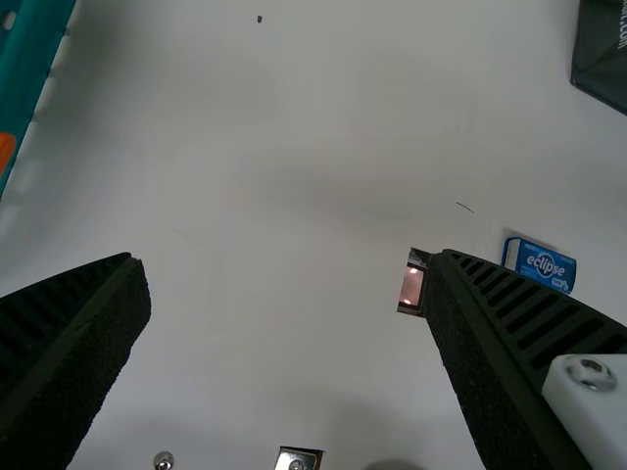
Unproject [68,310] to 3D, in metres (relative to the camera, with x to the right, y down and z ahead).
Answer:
(-0.056, 0.019, 0.086)

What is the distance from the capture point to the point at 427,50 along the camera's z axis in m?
0.378

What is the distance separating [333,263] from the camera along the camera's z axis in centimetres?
32.4

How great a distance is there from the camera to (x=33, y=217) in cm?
25.6

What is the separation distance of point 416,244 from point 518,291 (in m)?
0.266

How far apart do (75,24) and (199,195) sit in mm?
150

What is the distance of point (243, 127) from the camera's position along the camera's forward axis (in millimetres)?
309

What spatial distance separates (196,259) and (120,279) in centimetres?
19.4

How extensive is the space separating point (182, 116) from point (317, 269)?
16.2cm

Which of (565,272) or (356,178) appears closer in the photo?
(356,178)

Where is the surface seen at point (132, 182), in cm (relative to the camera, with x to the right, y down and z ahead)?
(-13.2, -3.4, 27.8)

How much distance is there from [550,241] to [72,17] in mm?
480

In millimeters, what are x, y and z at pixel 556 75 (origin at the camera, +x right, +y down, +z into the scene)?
(281, -176, 436)

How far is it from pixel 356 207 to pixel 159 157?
0.541ft

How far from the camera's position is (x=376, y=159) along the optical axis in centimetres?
34.7

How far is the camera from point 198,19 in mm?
305

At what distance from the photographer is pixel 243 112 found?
1.018 feet

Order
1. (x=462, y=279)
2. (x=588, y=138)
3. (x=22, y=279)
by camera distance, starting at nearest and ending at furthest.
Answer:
(x=462, y=279) < (x=22, y=279) < (x=588, y=138)

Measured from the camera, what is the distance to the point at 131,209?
27.7 centimetres

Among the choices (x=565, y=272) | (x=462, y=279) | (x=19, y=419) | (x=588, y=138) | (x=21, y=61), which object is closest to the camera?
(x=19, y=419)

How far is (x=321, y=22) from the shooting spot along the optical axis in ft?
1.120

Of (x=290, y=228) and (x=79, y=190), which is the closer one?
(x=79, y=190)

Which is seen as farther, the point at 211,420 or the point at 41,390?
the point at 211,420
